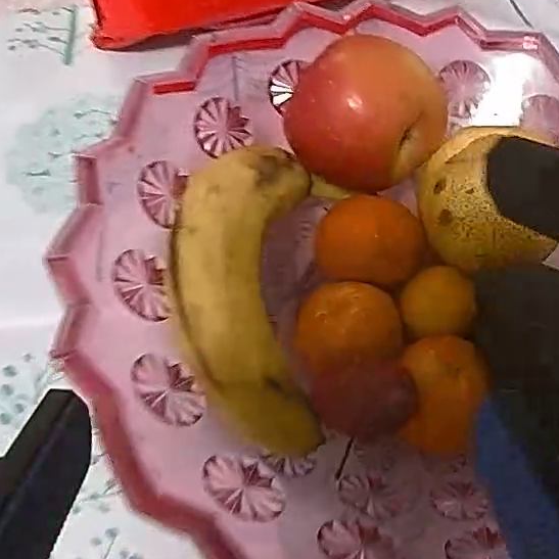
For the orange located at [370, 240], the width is 5 cm.
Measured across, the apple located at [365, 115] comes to 7 cm.
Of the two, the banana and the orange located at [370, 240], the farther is the orange.
